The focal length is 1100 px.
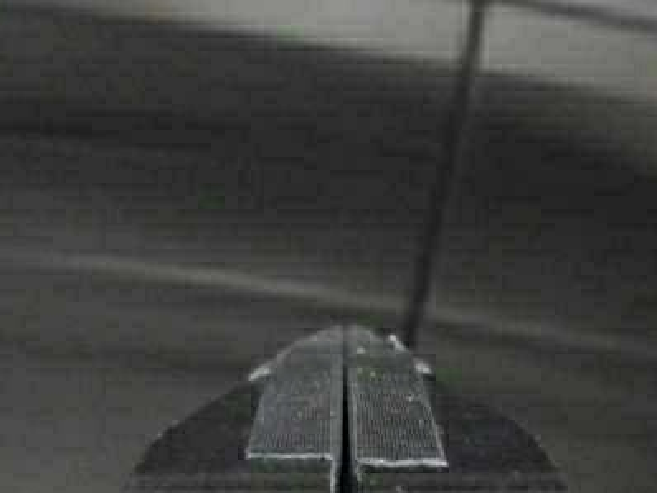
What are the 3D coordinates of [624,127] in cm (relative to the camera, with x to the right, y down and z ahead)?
(19.5, -7.8, 72.4)

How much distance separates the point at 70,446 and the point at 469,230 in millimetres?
315

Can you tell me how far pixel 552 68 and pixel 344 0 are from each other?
0.140m

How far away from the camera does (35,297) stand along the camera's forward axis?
728 millimetres

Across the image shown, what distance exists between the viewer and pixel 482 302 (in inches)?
30.24

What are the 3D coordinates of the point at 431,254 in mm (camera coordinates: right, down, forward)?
(70, 6, 749)

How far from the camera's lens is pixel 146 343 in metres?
0.742

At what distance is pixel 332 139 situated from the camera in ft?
2.311

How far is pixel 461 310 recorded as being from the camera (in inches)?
30.25

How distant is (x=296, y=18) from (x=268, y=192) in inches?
4.42

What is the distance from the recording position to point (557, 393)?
2.505ft

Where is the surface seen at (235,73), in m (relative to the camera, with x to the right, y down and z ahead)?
(-0.057, -0.106, 0.682)

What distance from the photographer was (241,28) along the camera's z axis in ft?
2.205

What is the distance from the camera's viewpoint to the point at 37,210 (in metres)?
0.707

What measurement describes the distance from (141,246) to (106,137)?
0.249 ft

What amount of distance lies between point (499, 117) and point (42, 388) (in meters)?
0.359

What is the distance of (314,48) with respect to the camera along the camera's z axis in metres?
0.680

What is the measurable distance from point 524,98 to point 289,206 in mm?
167
